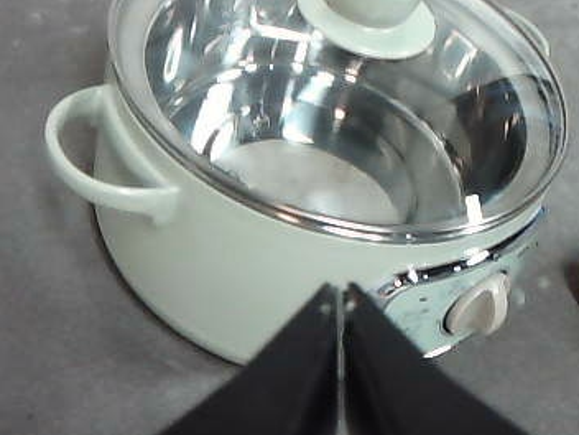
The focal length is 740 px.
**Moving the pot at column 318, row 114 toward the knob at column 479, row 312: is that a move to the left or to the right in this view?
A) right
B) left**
A)

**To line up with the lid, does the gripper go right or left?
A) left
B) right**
A)

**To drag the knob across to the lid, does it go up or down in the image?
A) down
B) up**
B)

